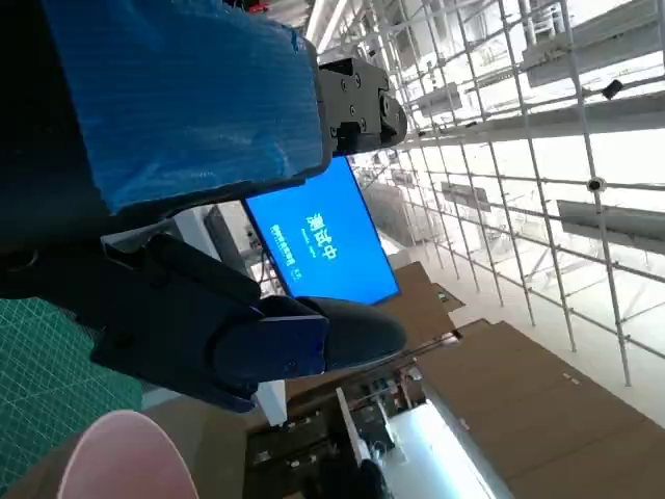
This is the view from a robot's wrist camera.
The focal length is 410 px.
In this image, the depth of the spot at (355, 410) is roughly 11.2ft.
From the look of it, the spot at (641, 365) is 9.8ft from the camera.
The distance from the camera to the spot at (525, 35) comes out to 9.6ft.
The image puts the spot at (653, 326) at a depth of 9.5ft.
